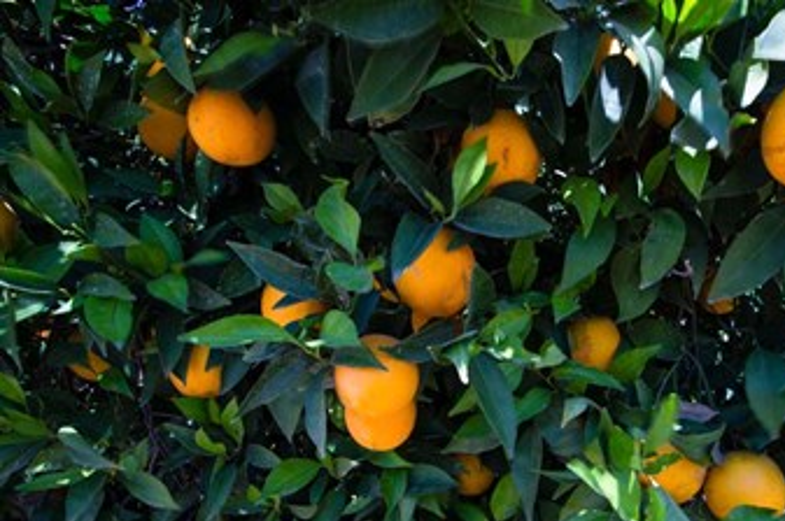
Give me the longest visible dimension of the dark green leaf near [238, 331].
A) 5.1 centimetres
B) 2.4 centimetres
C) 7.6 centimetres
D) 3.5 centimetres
C
